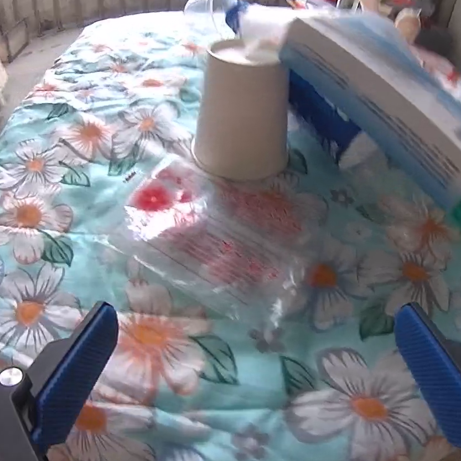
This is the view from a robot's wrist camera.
1. How broad is the white paper cup near x=244, y=107?
A. 22.9 cm B. 5.7 cm C. 11.5 cm
B.
2. Need the farther of the floral quilt near x=256, y=392 and the white paper cup near x=244, y=107 from the camera.
A. the floral quilt B. the white paper cup
B.
